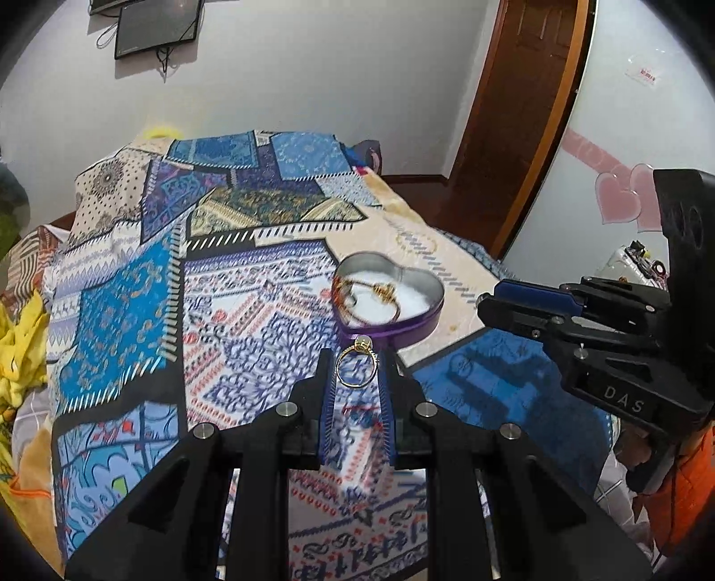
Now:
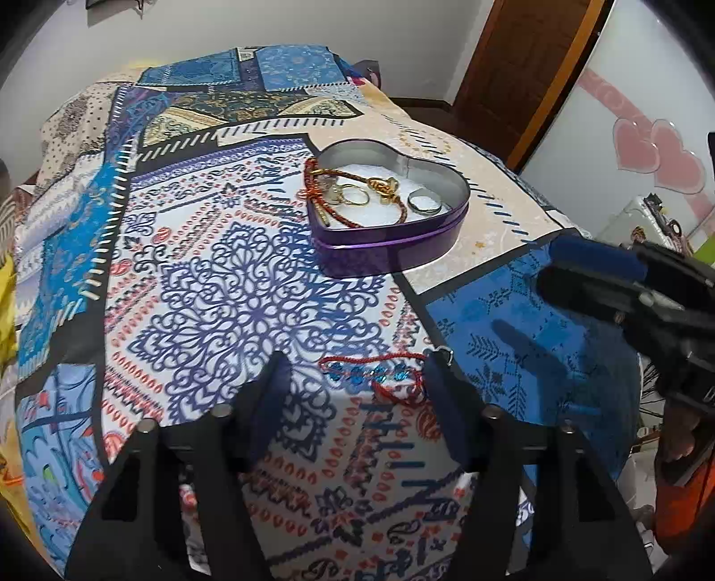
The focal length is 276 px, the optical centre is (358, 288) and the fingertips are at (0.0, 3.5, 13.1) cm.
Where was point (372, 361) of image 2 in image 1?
[377, 409]
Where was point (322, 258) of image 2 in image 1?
[343, 343]
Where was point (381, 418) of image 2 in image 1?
[383, 443]
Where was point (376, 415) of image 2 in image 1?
[380, 441]
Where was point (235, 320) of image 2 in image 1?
[285, 382]
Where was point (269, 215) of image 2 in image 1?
[302, 309]
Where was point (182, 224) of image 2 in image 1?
[235, 310]
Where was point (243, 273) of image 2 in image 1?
[288, 351]
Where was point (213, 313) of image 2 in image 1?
[268, 377]
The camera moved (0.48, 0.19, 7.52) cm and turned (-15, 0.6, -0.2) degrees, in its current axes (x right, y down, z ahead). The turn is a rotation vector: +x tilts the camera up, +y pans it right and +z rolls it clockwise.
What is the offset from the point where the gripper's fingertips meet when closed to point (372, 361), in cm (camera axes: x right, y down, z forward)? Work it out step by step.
Match in image 1: (377, 409)
Lens distortion: too large to triangulate
Estimated depth ≈ 12.6 cm
Right of the camera ≈ 0.7 cm
Down from the camera ≈ 3.5 cm
Offset = (right, down, depth) − fingertips = (0.7, 3.5, 12.6) − (0.0, 3.5, 13.1) = (0.7, 0.0, -0.5) cm
Would the fingertips close on that exact spot? yes
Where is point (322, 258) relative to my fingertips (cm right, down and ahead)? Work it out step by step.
Match in image 1: (343, 343)
Lens distortion: small
Corrected for the turn = (343, 343) rotated by (15, -0.6, 0.2) degrees = (340, 270)
Parallax in x = 340 − 322 = 18 px
Pixels from centre = 340 − 358 = -18 px
Depth = (focal length × move right − pixels from centre × move ahead) ÷ parallax = (276 × 0.48 − (-18) × 7.52) ÷ 18 = (132.48 − (-135.36)) ÷ 18 = 267.84 ÷ 18 = 14.9 cm
Right of the camera = (x − centre x) × depth ÷ focal length = (322 − 358) × 14.9 ÷ 276 = -1.9 cm
Down from the camera = (y − centre y) × depth ÷ focal length = (258 − 288) × 14.9 ÷ 276 = -1.6 cm
Offset = (right, down, depth) − fingertips = (-1.9, -1.6, 14.9) − (0.0, 3.5, 13.1) = (-1.9, -5.1, 1.8) cm
Would the fingertips close on that exact spot? no
